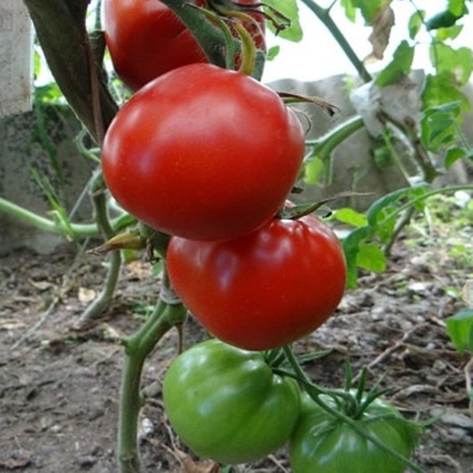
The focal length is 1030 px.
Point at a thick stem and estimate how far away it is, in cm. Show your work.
Location: (114, 254)
Endpoints: (100, 171), (102, 311)
Apparent span = √((102 - 100)² + (311 - 171)²) = 140 px
Actual span ≈ 11.1 cm
Distance = focal length · actual span / apparent span = 1030 · 11.1 / 140 = 81.7 cm
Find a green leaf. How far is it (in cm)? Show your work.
Location: (353, 252)
Endpoints: (347, 286), (360, 226)
Apparent span = √((360 - 347)² + (286 - 226)²) = 61 px
Actual span ≈ 3.5 cm
Distance = focal length · actual span / apparent span = 1030 · 3.5 / 61 = 59.1 cm
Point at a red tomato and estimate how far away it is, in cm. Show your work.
Location: (203, 152)
Endpoints: (103, 159), (304, 147)
Apparent span = √((304 - 103)² + (159 - 147)²) = 201 px
Actual span ≈ 7.1 cm
Distance = focal length · actual span / apparent span = 1030 · 7.1 / 201 = 36.4 cm
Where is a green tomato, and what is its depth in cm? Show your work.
Location: (229, 403)
Endpoints: (166, 375), (291, 430)
Apparent span = √((291 - 166)² + (430 - 375)²) = 137 px
Actual span ≈ 6.6 cm
Distance = focal length · actual span / apparent span = 1030 · 6.6 / 137 = 49.6 cm
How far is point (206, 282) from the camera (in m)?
0.410
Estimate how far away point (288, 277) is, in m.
0.406
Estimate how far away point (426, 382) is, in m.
0.704
